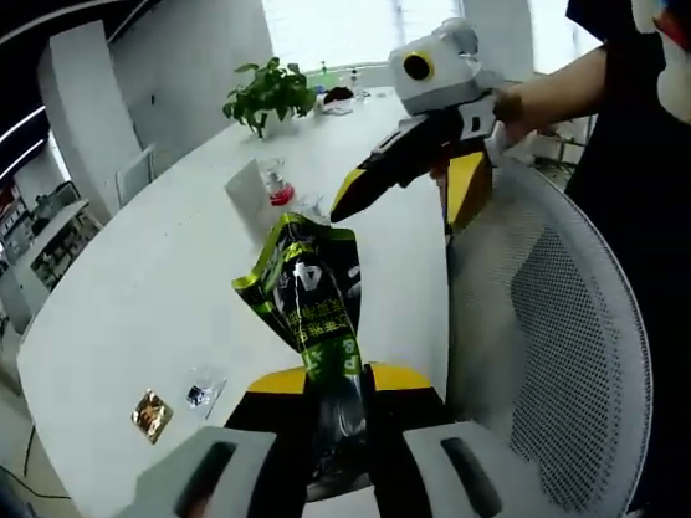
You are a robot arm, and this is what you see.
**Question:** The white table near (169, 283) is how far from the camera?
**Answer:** approx. 16.9 inches

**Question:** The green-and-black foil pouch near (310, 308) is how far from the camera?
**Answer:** approx. 4.4 inches

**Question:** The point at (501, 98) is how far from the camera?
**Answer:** approx. 7.1 inches

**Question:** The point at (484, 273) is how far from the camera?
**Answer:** approx. 11.9 inches

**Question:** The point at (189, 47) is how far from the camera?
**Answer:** approx. 69.5 inches

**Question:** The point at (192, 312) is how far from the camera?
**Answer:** approx. 14.6 inches

